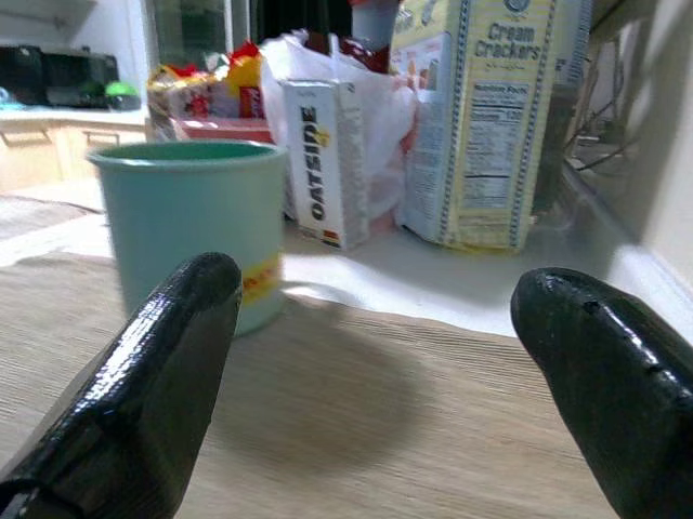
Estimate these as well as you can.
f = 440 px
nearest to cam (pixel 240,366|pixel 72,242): pixel 240,366
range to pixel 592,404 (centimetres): 7.4
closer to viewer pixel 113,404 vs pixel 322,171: pixel 113,404
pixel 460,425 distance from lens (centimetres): 14.4
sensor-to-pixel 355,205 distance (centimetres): 30.6
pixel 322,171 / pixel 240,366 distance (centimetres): 15.9
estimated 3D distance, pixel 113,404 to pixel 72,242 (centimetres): 30.1
